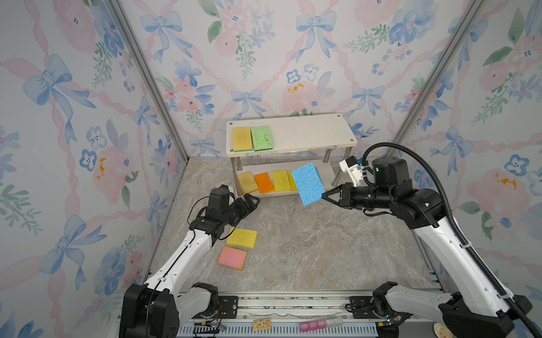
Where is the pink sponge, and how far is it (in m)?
(235, 259), 0.854 m
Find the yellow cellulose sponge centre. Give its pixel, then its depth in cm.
(281, 182), 101.9 cm
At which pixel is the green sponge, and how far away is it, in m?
(261, 136), 0.795 m
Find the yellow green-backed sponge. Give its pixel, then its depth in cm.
(242, 138), 79.2 cm
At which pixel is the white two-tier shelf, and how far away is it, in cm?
(255, 137), 78.7 cm
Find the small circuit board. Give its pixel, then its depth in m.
(263, 324), 0.712 m
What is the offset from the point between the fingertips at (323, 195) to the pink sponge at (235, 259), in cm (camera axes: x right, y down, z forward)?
-30.6, 27.5, 21.7
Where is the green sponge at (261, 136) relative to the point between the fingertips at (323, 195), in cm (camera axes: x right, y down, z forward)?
-19.5, -21.3, 15.8
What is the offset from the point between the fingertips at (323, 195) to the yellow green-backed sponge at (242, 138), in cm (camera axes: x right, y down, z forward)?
-26.6, -20.4, 15.4
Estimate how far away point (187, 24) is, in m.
0.766
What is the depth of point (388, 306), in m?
0.646
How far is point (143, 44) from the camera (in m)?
0.804
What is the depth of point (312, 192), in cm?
64.6
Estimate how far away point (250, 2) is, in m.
0.727
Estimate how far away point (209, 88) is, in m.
0.947
